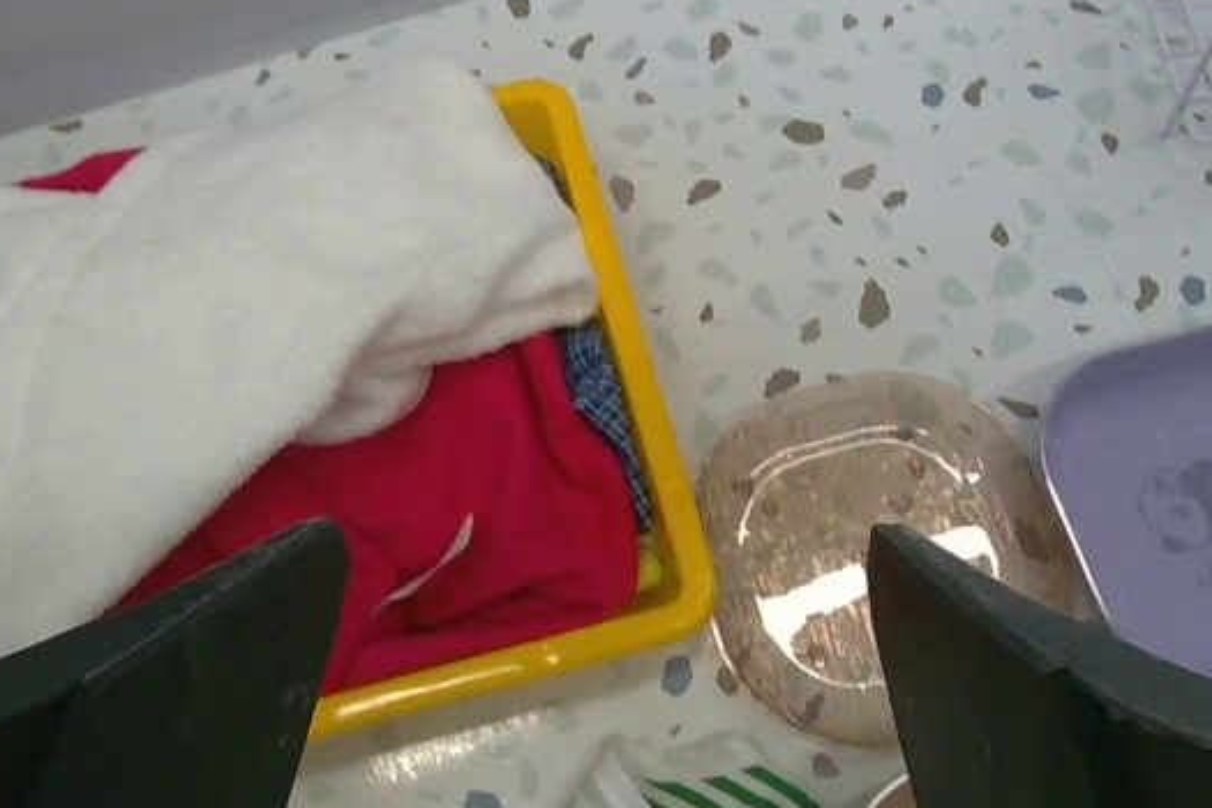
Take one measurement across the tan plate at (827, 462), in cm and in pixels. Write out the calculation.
Real span: about 15.4 cm
Opposite edges: (724, 654), (1007, 431)
Span in pixels = sqrt((1007 - 724)^2 + (654 - 431)^2) = 360 px
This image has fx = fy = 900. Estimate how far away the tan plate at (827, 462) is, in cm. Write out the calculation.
Distance from the camera = focal length * real span / span in pixels = 900 * 15.4 / 360 = 38.5 cm
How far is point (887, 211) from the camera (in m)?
0.44
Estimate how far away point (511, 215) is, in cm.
34.2
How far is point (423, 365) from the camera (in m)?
0.33
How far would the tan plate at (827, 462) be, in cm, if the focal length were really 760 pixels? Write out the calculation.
Distance from the camera = focal length * real span / span in pixels = 760 * 15.4 / 360 = 32.5 cm
